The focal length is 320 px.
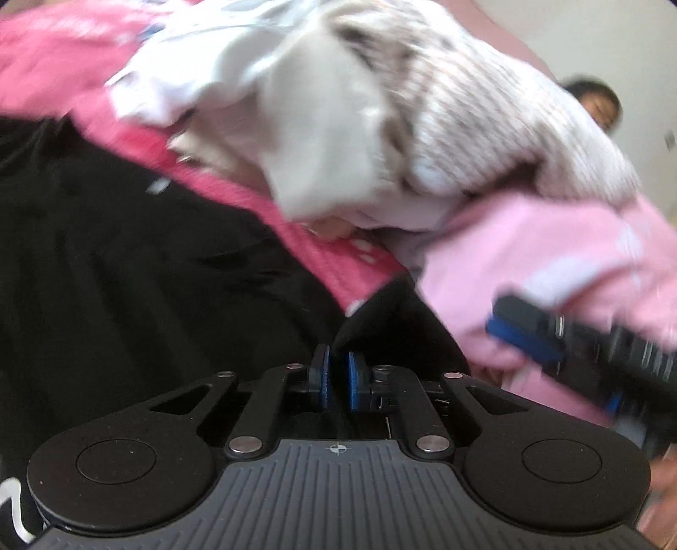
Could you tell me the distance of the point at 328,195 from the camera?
243 millimetres

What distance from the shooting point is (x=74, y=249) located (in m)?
0.131

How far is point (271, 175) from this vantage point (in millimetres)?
242

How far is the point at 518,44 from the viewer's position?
0.791 metres

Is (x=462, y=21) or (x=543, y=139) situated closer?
(x=543, y=139)

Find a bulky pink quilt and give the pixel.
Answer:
(550,262)

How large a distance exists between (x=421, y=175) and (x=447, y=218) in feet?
0.211

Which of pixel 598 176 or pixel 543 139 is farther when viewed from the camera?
pixel 598 176

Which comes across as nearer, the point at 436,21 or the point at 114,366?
the point at 114,366

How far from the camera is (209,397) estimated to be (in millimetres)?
77

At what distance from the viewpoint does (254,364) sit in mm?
166

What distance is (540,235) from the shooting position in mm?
234

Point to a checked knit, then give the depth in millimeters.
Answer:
[464, 119], 214 millimeters

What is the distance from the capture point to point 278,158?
0.771 ft

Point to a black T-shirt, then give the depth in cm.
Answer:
(148, 274), 15.4 cm

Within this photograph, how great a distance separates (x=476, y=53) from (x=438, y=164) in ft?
0.352

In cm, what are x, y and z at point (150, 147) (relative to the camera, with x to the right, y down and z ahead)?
(-15.9, -11.0, 21.7)

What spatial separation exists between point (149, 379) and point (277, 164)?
0.182 metres

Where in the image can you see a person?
(592, 101)

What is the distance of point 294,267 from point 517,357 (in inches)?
8.90

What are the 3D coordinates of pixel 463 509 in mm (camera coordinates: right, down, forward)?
(21, 40, 41)
